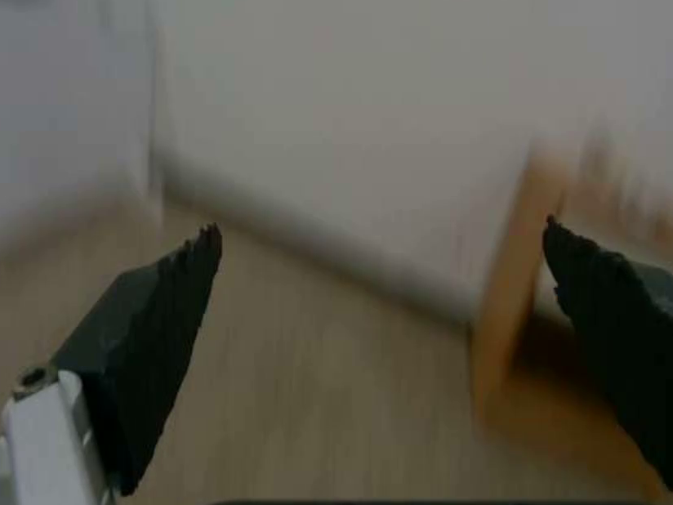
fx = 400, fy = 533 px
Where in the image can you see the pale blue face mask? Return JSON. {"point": null}
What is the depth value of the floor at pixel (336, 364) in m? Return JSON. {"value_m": 0.909}
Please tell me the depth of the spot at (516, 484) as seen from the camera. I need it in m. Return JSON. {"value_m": 0.779}
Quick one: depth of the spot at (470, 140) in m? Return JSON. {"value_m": 0.940}
